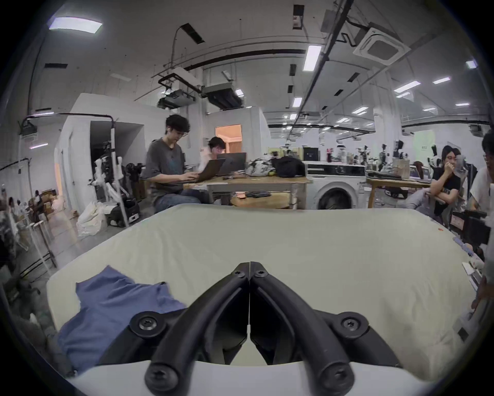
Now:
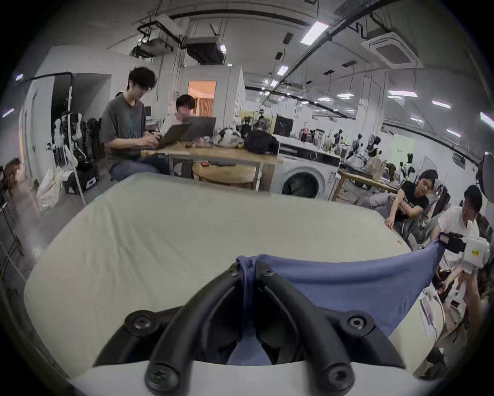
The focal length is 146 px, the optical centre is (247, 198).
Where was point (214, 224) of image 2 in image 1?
[253, 235]
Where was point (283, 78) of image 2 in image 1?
[300, 109]
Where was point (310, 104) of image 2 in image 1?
[331, 129]
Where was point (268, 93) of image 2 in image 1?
[290, 127]
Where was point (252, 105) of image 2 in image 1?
[278, 142]
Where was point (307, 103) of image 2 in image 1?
[328, 128]
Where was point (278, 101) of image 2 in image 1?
[301, 133]
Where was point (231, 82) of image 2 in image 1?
[254, 122]
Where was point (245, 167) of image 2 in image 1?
[279, 195]
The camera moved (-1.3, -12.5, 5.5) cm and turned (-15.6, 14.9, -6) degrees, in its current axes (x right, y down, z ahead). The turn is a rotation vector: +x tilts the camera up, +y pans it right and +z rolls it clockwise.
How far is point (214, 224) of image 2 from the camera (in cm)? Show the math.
Same point in image 1: (253, 235)
Lens distortion: small
With the camera's turn undone = (253, 235) rotated by (15.6, -14.9, 6) degrees = (213, 193)
Disparity in y = 193 - 224 = -31 px
Pixels from centre = 193 - 198 = -5 px
Depth = (focal length × move down - pixels from centre × move ahead) / disparity = (146 × (-12.5) - (-5) × 5.5) / (-31) = (-1825 - (-27.5)) / (-31) = -1797.5 / (-31) = 58.0 cm
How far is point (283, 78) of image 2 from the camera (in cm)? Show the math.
Same point in image 1: (300, 109)
Lens distortion: too large to triangulate
Depth ≈ 577.5 cm
